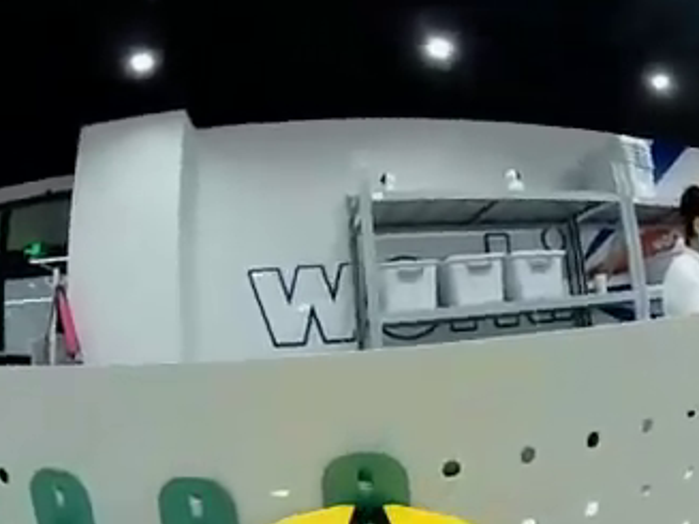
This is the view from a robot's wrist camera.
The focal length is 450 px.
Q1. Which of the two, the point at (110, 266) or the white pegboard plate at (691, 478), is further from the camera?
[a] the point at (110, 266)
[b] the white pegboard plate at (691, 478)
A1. a

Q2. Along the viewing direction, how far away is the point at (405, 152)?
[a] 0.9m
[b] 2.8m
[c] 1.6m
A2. b

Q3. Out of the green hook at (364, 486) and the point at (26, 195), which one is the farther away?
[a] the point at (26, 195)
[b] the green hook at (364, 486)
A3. a

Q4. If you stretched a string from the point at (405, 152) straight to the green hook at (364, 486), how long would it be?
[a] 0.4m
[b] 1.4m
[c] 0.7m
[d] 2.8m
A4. d

